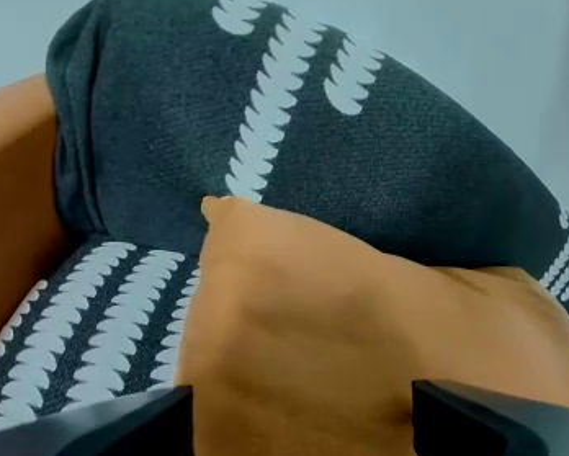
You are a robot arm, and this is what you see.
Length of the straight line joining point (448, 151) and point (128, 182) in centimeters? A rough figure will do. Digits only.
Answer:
37
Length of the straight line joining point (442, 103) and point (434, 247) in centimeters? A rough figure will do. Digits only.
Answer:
19
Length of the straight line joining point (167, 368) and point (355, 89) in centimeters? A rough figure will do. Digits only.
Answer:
33
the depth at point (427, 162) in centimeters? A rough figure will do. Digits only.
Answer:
26
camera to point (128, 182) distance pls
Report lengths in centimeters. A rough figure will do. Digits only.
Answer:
26
